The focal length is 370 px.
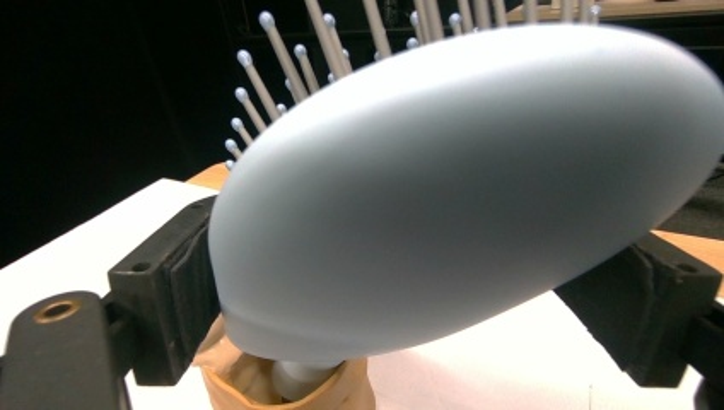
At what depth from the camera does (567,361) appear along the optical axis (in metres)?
0.219

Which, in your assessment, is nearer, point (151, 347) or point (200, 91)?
point (151, 347)

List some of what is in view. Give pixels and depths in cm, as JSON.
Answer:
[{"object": "cup", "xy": [291, 388], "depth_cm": 15.2}]

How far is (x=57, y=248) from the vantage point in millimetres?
387

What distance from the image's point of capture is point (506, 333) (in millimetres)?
241

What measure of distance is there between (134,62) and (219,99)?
31.6cm

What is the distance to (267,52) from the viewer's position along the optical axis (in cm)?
126.9

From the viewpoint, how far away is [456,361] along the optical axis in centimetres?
22.8

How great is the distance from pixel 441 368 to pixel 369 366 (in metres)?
0.044

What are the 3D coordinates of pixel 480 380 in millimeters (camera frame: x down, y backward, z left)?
(103, -216, -70)

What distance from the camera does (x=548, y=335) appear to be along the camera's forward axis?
9.27 inches

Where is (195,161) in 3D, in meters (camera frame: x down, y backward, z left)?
(-0.157, -1.346, 0.603)

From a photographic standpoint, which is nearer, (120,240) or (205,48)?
(120,240)

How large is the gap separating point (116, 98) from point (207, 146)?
1.143ft

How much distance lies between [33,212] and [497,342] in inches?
45.43

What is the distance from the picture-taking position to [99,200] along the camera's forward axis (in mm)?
1081

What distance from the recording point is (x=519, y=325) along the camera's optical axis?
0.245 m

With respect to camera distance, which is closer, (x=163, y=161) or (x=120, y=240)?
(x=120, y=240)
